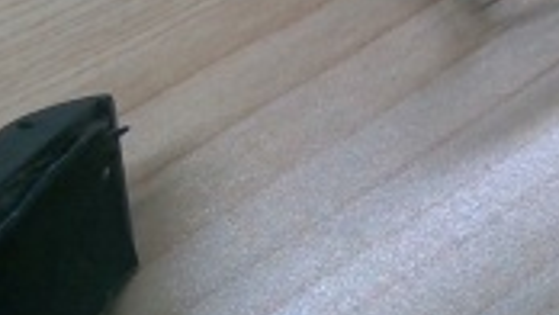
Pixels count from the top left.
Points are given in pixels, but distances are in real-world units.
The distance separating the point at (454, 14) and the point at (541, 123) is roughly 2.3 cm.
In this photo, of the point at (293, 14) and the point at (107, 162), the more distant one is the point at (293, 14).
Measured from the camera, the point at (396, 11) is 11.1 cm away.
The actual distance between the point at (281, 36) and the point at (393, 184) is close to 3.1 cm.
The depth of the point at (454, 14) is 10.9 cm.
